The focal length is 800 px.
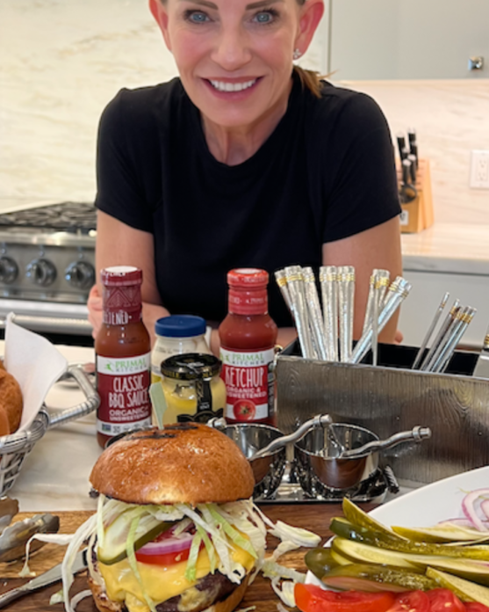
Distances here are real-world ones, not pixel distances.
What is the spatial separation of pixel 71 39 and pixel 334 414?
2.65 meters

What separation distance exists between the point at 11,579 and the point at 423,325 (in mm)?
1930

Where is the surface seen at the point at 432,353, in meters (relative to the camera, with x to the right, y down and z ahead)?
(0.25, 0.06, 1.06)

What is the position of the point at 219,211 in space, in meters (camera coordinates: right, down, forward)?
(-0.05, -0.19, 1.61)

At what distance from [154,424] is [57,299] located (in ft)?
5.41

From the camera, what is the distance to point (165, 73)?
10.5 ft

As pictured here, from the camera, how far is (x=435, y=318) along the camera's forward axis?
1057 millimetres

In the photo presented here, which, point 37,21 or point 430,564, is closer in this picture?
point 430,564

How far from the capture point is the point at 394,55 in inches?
104

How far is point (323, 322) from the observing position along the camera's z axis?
1.08 metres

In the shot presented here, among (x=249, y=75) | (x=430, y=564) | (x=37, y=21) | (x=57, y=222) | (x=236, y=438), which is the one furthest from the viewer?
(x=37, y=21)

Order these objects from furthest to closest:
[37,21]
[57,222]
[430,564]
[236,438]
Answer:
[37,21] → [57,222] → [236,438] → [430,564]

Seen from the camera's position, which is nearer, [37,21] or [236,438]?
[236,438]

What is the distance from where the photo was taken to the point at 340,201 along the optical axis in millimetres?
1526

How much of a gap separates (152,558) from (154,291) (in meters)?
0.95

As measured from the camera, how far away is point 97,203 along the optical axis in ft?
5.43

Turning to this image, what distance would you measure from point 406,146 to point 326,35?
1.71 ft

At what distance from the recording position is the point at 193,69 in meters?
1.38

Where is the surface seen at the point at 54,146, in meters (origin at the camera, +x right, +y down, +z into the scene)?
(-0.80, -0.67, 3.37)

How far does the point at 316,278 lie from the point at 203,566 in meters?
0.95

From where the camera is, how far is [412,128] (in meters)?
3.04

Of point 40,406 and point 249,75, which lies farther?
point 249,75

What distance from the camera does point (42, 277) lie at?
271 centimetres
